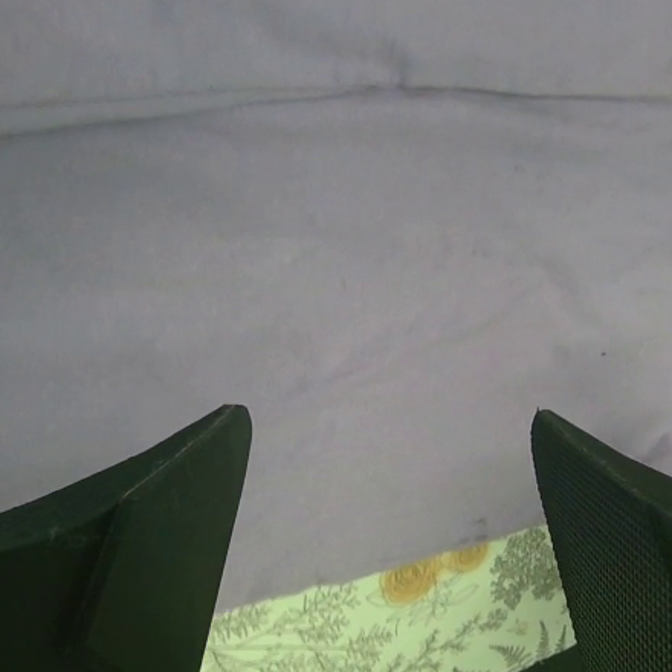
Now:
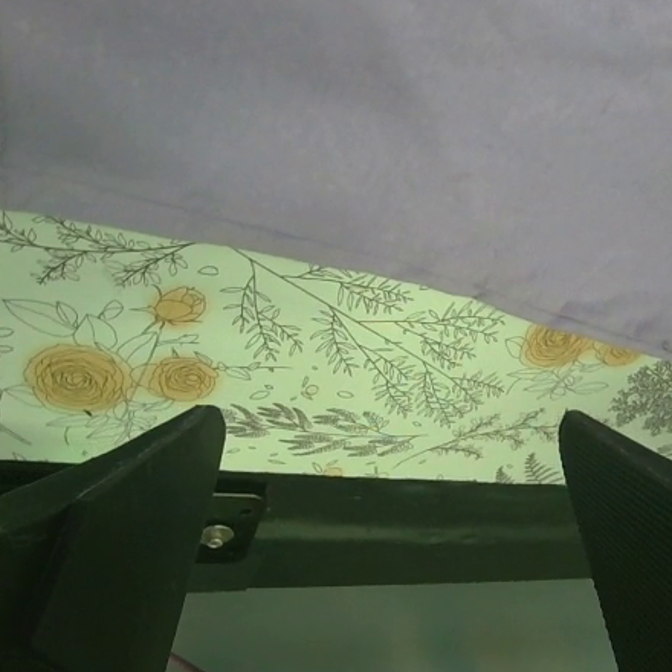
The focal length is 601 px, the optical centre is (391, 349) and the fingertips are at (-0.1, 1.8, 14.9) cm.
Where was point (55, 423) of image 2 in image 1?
out of view
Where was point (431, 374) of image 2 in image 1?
[322, 654]
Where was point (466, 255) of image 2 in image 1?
[291, 562]
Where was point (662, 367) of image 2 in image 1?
[512, 549]
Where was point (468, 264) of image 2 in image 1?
[297, 567]
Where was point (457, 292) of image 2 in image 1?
[302, 588]
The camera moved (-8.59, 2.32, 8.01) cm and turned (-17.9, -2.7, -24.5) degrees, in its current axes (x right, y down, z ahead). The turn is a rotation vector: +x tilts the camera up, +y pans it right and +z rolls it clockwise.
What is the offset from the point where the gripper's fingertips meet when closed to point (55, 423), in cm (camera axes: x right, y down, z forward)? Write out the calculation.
In image 1: out of view, so can't triangulate
Depth by eye ≈ 25.8 cm
Right of the camera ≈ -14.6 cm
Down from the camera ≈ 3.2 cm
Offset = (right, down, depth) - fingertips = (-14.6, 3.2, 25.8) - (-0.1, 1.8, 14.9) = (-14.5, 1.4, 10.9) cm
Is that point where the fingertips would close? no
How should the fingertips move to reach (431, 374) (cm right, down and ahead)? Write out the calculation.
In image 1: (322, 654)
Lens distortion: small
Corrected for the turn = (322, 654) rotated by (17.9, 2.7, 24.5) degrees = (284, 405)
Parallax in x = 284 - 431 = -147 px
Pixels from centre = 284 - 391 = -107 px
Depth = (focal length × move right - pixels from centre × move ahead) / parallax = (601 × (-8.59) - (-107) × 8.01) / (-147) = (-5162.59 - (-857.07)) / (-147) = -4305.52 / (-147) = 29.3 cm
Right of the camera = (x - centre x) × depth / focal length = (431 - 391) × 29.3 / 601 = 2.0 cm
Down from the camera = (y - centre y) × depth / focal length = (374 - 349) × 29.3 / 601 = 1.2 cm
Offset = (right, down, depth) - fingertips = (2.0, 1.2, 29.3) - (-0.1, 1.8, 14.9) = (2.1, -0.6, 14.4) cm
Is that point where the fingertips would close? no
